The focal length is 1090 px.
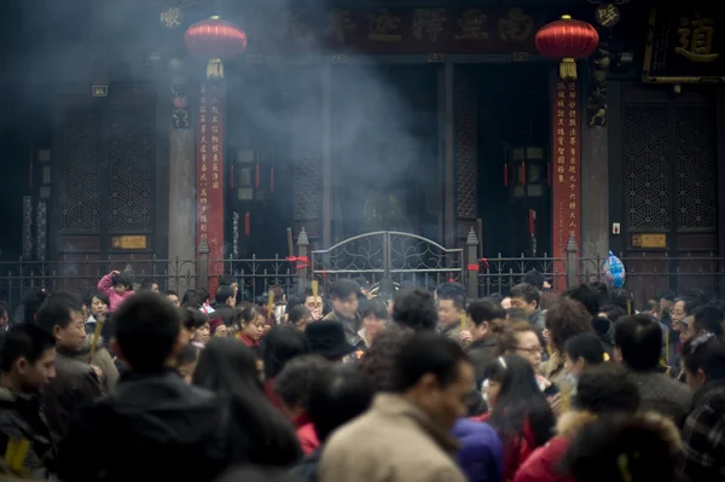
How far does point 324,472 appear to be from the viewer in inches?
116

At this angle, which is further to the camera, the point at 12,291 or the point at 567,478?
the point at 12,291

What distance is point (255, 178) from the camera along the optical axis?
15.8 metres

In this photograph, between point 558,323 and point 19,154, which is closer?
point 558,323

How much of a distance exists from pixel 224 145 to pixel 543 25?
4685 millimetres

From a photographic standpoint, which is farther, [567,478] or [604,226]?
[604,226]

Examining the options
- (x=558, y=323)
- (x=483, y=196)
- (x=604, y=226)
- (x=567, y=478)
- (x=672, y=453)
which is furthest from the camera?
(x=483, y=196)

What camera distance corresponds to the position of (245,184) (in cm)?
1579

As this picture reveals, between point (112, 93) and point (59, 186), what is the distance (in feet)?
5.07

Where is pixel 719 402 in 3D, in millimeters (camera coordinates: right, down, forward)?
(1362, 618, 4141)

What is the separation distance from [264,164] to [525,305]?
8.01 meters

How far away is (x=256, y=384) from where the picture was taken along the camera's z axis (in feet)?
12.4

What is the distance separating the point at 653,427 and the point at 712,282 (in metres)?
12.7

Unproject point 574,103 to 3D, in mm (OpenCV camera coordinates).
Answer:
(2920, -1897, 14945)

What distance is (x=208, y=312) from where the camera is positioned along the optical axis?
9.77 metres

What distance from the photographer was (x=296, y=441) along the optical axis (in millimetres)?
3418

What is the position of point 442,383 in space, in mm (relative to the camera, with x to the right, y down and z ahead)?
(233, 413, 3145)

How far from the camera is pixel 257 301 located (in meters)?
12.5

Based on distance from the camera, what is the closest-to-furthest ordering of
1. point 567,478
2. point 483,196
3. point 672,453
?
point 672,453
point 567,478
point 483,196

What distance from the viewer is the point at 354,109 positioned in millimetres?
15609

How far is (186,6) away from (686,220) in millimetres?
7555

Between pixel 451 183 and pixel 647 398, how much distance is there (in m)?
10.3

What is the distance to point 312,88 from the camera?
50.4 ft
